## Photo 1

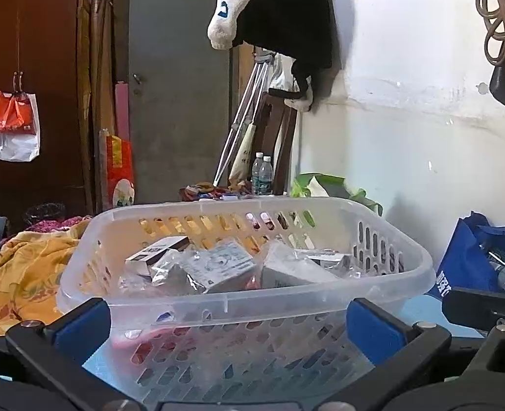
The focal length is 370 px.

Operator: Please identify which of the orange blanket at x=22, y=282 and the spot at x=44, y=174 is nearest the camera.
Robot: orange blanket at x=22, y=282
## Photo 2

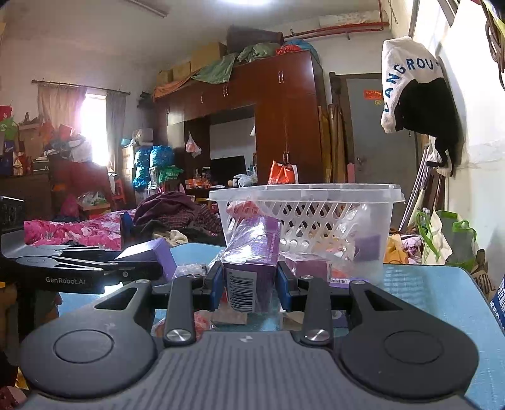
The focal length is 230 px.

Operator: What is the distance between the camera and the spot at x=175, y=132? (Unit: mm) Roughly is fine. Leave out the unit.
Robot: 3325
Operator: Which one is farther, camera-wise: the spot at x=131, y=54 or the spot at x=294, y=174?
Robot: spot at x=131, y=54
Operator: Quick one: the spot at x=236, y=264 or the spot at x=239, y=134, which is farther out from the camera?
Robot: spot at x=239, y=134
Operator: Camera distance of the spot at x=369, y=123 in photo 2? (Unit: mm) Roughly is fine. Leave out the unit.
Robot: 2275
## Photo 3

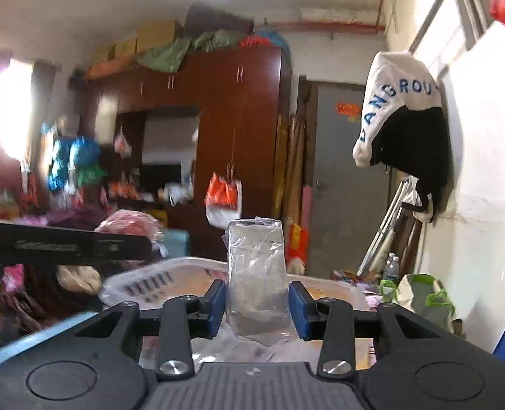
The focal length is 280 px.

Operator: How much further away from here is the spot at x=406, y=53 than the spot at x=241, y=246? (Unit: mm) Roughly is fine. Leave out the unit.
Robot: 925
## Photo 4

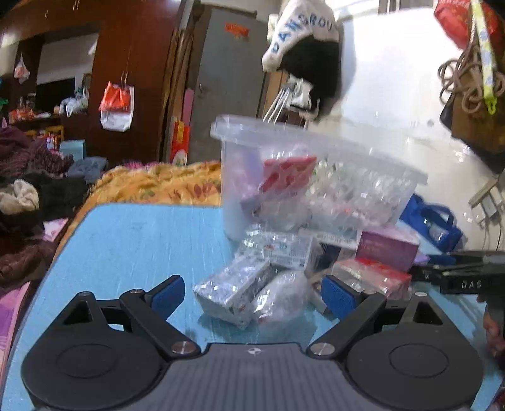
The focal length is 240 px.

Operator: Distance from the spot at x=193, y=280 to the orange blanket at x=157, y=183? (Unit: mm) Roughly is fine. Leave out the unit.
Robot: 923
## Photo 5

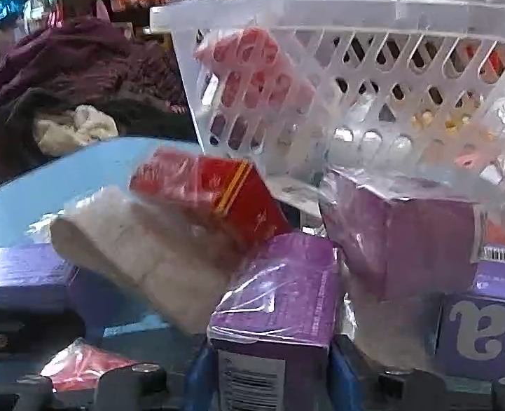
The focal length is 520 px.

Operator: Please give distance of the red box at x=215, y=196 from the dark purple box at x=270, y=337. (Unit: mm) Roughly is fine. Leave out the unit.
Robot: 68
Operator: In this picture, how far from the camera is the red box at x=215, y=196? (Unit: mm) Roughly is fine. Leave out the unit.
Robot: 179
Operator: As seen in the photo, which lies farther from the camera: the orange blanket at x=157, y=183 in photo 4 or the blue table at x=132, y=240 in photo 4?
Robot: orange blanket
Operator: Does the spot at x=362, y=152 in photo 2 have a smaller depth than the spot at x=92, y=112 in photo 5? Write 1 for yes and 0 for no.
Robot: 0
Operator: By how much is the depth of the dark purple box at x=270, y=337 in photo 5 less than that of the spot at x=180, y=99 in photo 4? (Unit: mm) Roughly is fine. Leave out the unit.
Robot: 2063
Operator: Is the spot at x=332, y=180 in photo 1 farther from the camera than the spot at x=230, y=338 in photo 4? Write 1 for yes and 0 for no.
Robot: 1
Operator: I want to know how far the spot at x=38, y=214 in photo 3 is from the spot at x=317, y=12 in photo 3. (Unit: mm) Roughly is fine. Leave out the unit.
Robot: 4081
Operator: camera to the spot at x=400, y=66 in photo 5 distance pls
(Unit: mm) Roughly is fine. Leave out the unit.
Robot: 218
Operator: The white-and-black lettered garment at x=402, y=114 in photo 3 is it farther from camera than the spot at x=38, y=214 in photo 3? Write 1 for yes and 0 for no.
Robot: 0
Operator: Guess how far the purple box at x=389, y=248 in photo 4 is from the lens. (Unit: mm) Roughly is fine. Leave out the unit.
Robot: 201
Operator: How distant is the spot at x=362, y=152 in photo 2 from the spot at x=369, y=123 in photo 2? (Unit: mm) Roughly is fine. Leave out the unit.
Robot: 352
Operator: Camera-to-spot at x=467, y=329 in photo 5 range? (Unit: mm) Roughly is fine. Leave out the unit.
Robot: 166
